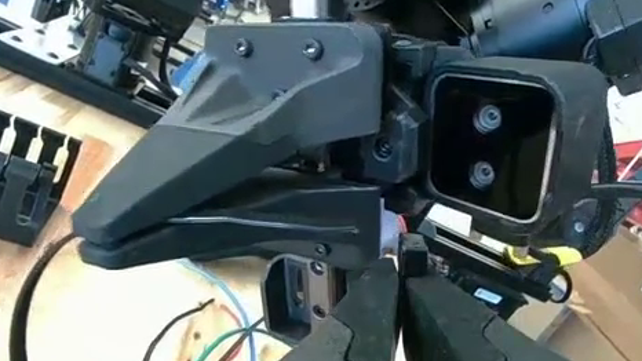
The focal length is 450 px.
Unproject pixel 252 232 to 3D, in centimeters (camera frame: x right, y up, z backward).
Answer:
(-1.8, -1.4, -11.9)

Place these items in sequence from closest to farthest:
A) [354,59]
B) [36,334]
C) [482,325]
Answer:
[482,325], [354,59], [36,334]

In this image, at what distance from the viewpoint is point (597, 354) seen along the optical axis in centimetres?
226.7

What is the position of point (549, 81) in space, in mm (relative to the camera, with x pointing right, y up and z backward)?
(61, 26, -117)

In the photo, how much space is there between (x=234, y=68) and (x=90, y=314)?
16.9 centimetres

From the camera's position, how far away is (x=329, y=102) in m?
0.122

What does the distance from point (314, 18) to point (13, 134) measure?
23.6 cm

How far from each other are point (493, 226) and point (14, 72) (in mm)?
452

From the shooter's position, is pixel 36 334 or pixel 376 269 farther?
pixel 36 334

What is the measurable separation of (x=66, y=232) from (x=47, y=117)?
15.4 cm

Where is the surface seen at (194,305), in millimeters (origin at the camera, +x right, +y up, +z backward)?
(-78, -78, -278)

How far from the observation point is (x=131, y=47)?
0.442 meters

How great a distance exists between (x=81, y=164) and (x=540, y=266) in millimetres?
593

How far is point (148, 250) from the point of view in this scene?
0.321 feet

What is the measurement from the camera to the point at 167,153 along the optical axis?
0.108 m

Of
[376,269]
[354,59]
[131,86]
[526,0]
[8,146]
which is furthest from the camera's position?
[131,86]

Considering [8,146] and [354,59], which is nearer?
[354,59]

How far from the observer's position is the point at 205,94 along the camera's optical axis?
0.131 m

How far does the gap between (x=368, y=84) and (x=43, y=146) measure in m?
0.239

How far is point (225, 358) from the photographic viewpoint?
0.252m

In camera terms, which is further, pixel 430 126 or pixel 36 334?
pixel 36 334

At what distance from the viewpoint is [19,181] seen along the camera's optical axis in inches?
9.36

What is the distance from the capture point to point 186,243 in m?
0.105
